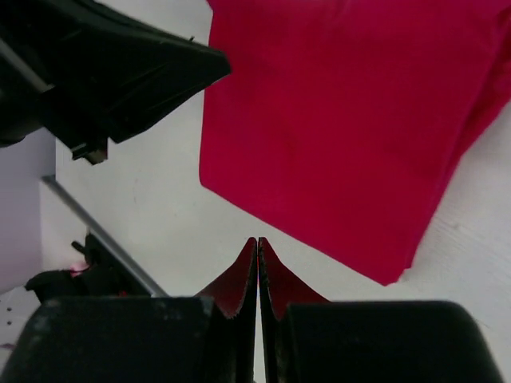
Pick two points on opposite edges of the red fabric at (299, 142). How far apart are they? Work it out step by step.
Real size: about 24.5 cm
Edges: (202, 142), (472, 142)
Apparent size = 472 - 202 = 270 px
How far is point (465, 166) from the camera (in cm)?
23.3
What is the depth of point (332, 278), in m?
0.322
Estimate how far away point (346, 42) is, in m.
0.245
